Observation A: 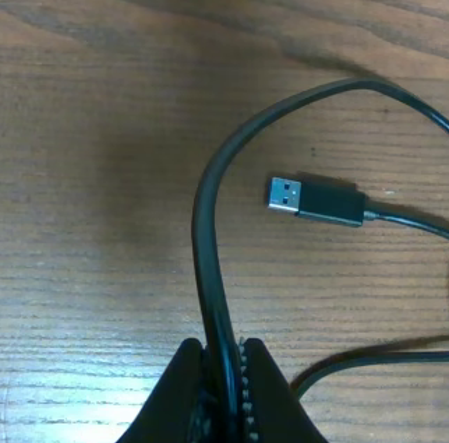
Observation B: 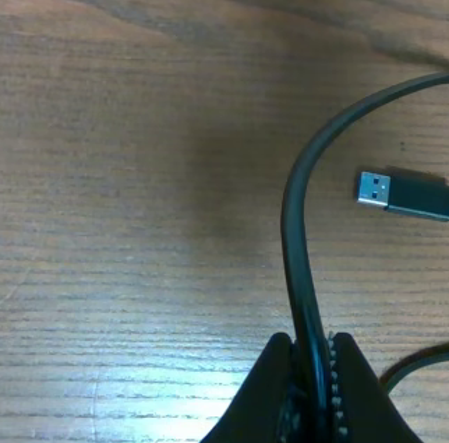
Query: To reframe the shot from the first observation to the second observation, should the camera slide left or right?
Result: Left.
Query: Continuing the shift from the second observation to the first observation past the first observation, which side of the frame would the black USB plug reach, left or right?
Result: Left.
